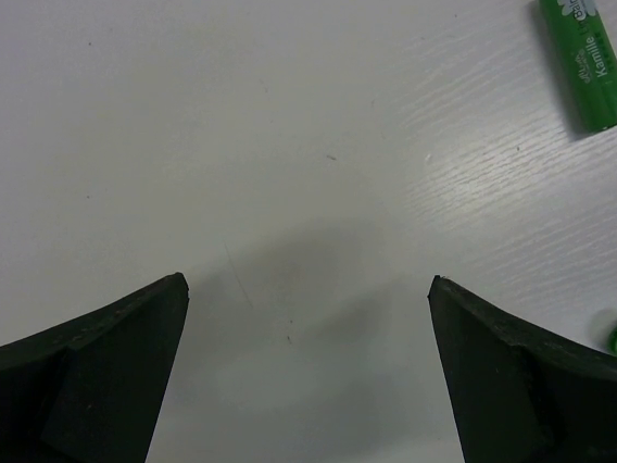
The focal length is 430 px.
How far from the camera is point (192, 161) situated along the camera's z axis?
22.2 cm

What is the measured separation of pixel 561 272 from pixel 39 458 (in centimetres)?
19.9

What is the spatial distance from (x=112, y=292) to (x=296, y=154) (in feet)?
0.405

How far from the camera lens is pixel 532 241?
7.53 inches

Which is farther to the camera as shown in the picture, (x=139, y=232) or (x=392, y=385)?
(x=139, y=232)

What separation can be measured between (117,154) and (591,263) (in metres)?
0.240

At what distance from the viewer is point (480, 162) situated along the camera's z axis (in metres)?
0.195

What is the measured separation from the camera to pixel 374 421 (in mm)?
206

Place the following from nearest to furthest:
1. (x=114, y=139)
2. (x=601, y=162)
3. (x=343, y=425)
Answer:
1. (x=601, y=162)
2. (x=343, y=425)
3. (x=114, y=139)

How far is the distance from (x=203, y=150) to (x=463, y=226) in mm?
134

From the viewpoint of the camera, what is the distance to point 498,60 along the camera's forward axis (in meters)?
0.193

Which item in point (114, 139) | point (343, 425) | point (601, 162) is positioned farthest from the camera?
point (114, 139)

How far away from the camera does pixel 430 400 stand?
0.201 meters

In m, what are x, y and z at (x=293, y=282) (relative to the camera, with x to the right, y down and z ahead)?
(-0.007, 0.025, 0.213)

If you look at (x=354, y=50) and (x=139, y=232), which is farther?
(x=139, y=232)

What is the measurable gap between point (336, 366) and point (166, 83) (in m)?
0.169

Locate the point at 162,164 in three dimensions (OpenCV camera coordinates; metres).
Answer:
(-0.076, -0.035, 0.225)

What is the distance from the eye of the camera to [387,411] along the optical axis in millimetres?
205

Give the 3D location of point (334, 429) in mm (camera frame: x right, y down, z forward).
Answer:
(13, 99, 210)

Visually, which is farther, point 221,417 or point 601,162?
point 221,417

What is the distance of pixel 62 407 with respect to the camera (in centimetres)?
8.3

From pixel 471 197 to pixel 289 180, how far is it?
8.8cm

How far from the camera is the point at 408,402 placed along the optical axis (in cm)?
20.3
